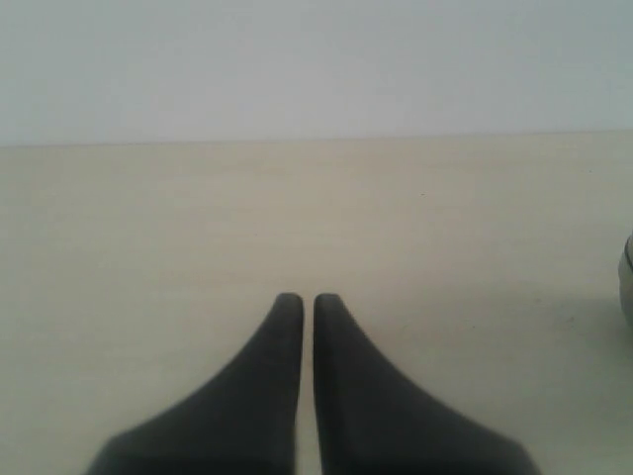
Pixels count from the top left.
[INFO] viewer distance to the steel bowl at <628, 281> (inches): 13.3
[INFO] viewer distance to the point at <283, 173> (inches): 23.2
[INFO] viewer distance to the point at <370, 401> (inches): 2.7
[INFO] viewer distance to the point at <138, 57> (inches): 23.4
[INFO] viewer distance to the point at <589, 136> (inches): 25.7
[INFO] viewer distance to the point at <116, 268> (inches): 17.4
